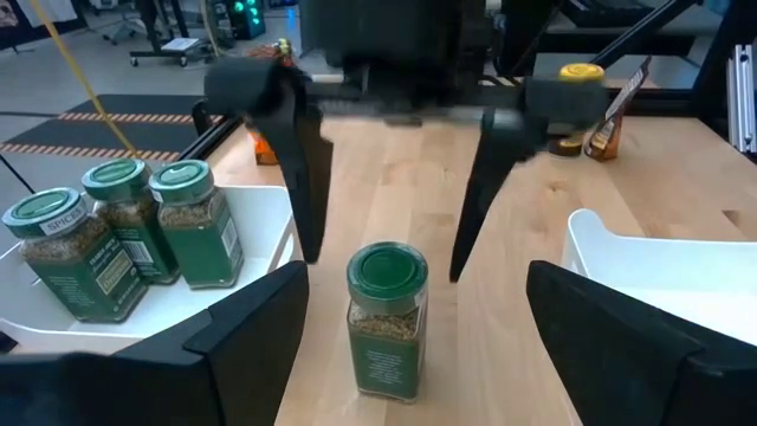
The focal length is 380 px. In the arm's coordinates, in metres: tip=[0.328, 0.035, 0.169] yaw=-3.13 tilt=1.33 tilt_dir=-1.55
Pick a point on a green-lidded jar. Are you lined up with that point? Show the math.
Green-lidded jar: pixel (387, 318)
Where the gripper would land if lowered vertically: below the image
Error right in the image: about -0.010 m
Error up in the image: about 0.061 m
Image right, in the arm's axes = (cos(yaw), sin(yaw)) = (cos(-3.13), sin(-3.13)) = (-1.000, -0.012)
Image up, in the arm's axes = (-sin(yaw), cos(yaw)) = (0.012, -1.000)
Move = error right * image right + error up * image up = -0.010 * (-1.000, -0.012) + 0.061 * (0.012, -1.000) = (0.011, -0.061) m
Goal = tip + move = (0.328, 0.035) + (0.011, -0.061) = (0.339, -0.026) m
Length of the move = sqrt(0.011^2 + (-0.061)^2) = 0.062 m
Lined up (within 0.02 m)? 0.062 >= 0.02, so no
